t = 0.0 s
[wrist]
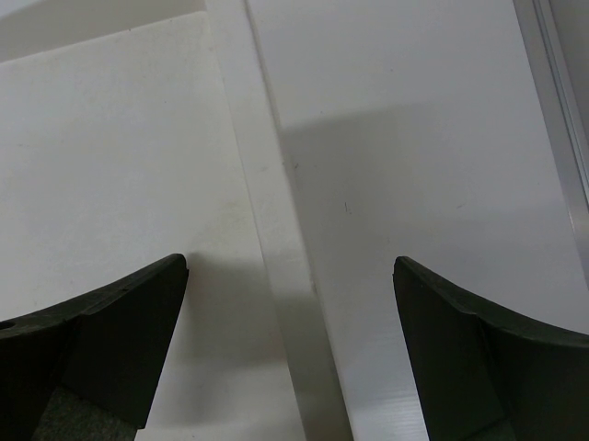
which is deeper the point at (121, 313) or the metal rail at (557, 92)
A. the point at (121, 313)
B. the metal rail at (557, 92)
B. the metal rail at (557, 92)
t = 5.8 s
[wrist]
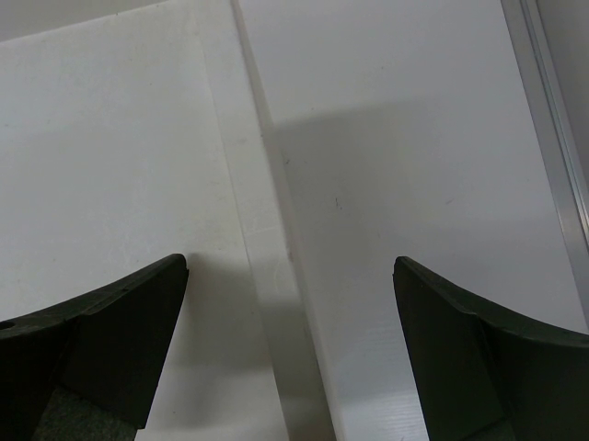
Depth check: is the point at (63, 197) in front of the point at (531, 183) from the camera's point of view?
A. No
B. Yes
B. Yes
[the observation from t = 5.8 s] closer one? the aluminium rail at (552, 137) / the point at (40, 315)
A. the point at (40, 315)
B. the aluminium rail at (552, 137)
A. the point at (40, 315)
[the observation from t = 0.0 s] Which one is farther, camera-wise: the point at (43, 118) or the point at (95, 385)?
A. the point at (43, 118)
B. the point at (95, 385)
A. the point at (43, 118)
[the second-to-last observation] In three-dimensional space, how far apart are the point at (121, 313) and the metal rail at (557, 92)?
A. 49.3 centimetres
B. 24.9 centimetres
A. 49.3 centimetres
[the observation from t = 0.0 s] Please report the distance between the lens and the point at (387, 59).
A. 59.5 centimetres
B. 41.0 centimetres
B. 41.0 centimetres
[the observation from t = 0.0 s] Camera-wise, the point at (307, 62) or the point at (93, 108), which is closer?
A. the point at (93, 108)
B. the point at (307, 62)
A. the point at (93, 108)
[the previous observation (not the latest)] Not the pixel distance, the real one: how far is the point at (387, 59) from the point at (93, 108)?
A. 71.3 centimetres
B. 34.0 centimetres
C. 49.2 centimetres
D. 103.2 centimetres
B. 34.0 centimetres
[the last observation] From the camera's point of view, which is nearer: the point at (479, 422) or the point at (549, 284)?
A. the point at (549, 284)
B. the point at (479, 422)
B. the point at (479, 422)
